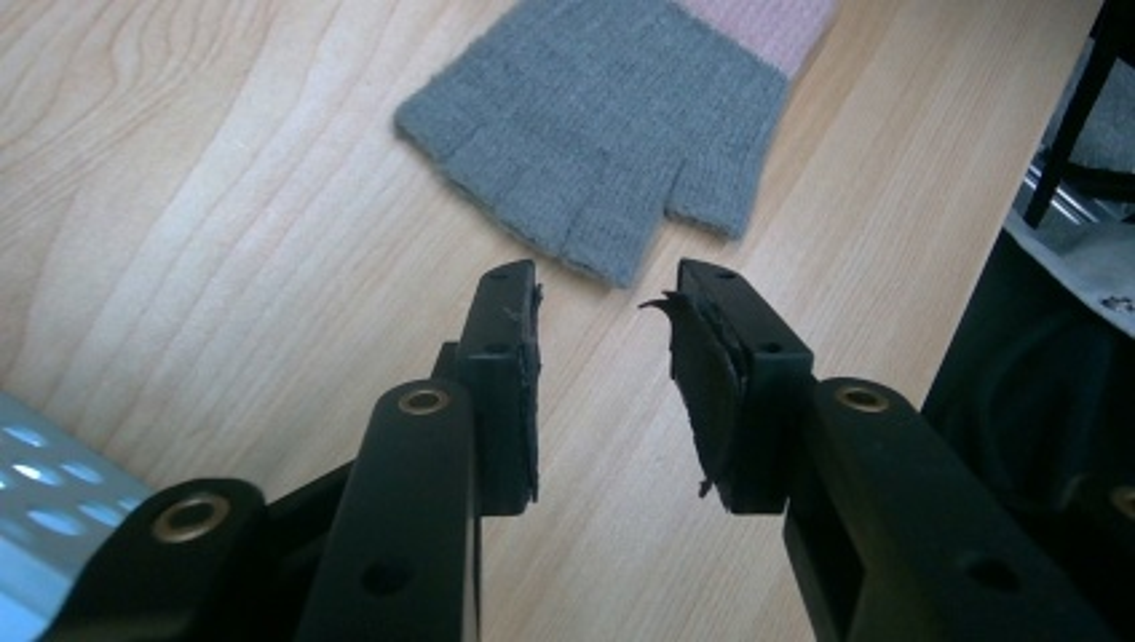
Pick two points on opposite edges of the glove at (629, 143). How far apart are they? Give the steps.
Physical size ~ 12.8 cm
Edges: (416, 143), (769, 143)
Size in pixels = 769 - 416 = 353 px
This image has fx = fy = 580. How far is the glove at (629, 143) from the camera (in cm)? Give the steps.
Distance from the camera = focal length * physical size / size in pixels = 580 * 12.8 / 353 = 21.0 cm
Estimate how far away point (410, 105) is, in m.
0.188
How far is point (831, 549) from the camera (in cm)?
7.0
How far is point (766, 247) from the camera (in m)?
0.208
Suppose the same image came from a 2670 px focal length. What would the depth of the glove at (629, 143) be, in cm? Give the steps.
Distance from the camera = focal length * physical size / size in pixels = 2670 * 12.8 / 353 = 96.8 cm
